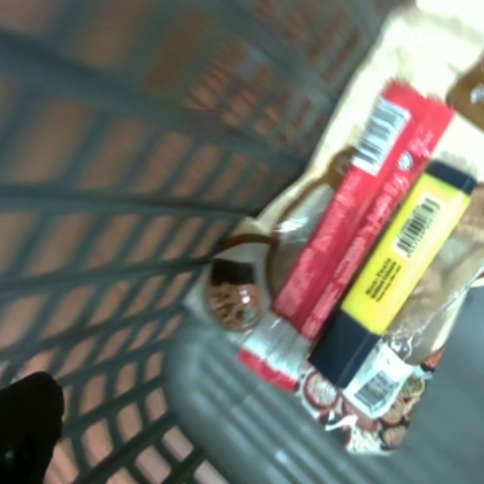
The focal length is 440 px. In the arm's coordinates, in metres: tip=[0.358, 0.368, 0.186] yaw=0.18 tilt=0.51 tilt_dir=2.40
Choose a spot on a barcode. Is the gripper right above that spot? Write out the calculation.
Barcode: pixel (389, 118)
Going straight down, the gripper lands at: (364, 301)
Gap right in the picture: about 0.009 m
Gap up in the picture: about 0.085 m
Picture right, in the arm's axes = (cos(yaw), sin(yaw)) = (cos(0.18), sin(0.18)) = (0.984, 0.179)
Picture up, in the arm's axes = (-sin(yaw), cos(yaw)) = (-0.179, 0.984)
Move = gap right * picture right + gap up * picture up = 0.009 * (0.984, 0.179) + 0.085 * (-0.179, 0.984) = (-0.006, 0.085) m
Goal = tip + move = (0.358, 0.368) + (-0.006, 0.085) = (0.352, 0.453) m
Distance to move = sqrt((-0.006)^2 + 0.085^2) = 0.085 m
Lined up (within 0.02 m)? 0.085 >= 0.02, so no
